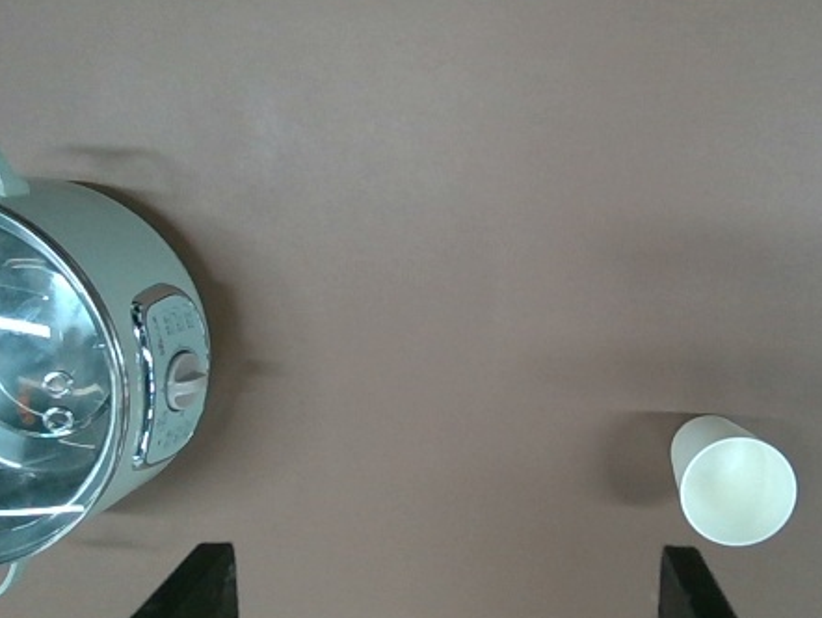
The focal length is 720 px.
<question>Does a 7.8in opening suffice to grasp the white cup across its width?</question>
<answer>Yes</answer>
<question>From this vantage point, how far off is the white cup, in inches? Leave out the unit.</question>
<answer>18.9</answer>
